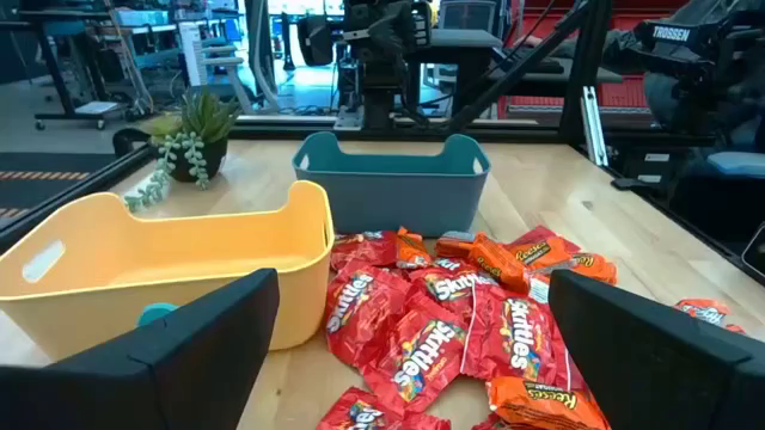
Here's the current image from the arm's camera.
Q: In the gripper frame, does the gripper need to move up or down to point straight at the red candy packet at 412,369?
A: down
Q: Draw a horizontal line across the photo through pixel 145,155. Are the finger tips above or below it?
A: Below.
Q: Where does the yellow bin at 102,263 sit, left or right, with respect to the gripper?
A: left
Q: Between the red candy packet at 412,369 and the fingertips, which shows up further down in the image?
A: The red candy packet at 412,369.
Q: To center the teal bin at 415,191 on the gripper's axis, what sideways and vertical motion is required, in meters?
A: right 0.02, then down 0.05
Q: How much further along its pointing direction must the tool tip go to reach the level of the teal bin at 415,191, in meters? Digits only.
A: 0.27
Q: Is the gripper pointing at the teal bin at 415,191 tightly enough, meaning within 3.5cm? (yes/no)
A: No.
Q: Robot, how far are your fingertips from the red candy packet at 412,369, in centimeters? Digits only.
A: 16
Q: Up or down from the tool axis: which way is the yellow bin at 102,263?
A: down
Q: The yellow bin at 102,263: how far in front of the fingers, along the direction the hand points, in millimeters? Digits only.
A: 193
